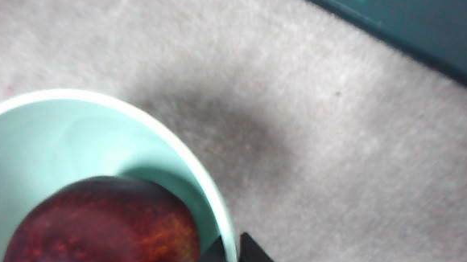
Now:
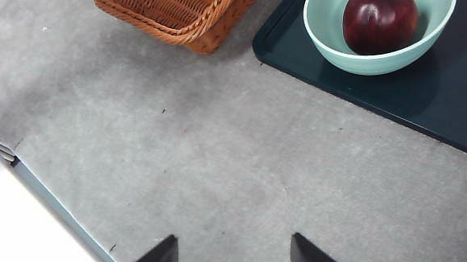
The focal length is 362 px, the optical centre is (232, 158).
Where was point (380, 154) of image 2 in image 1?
[420, 158]
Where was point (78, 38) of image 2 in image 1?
out of view
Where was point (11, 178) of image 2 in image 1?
out of view
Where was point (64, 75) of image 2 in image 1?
out of view
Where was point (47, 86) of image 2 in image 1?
out of view
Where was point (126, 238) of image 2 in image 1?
out of view
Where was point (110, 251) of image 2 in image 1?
out of view
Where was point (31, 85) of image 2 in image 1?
out of view
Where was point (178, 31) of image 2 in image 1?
out of view
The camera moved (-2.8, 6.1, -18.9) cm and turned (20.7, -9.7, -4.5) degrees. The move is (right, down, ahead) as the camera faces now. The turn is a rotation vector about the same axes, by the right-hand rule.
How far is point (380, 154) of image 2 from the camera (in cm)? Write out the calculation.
Match in image 1: (420, 158)
Lens distortion: small
Without the rotation = (420, 158) rotated by (-20.7, 9.7, 4.5) degrees = (521, 325)
Disparity in y = 325 - 154 = 171 px
Pixels from centre = 325 - 158 = 167 px
Depth = (focal length × move down - pixels from centre × move ahead) / disparity = (362 × 6.1 - 167 × (-18.9)) / 171 = (2208.2 - (-3156.3)) / 171 = 5364.5 / 171 = 31.4 cm
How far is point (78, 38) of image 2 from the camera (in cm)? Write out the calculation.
Match in image 1: out of view, so can't triangulate
Depth by eye ≈ 52.7 cm
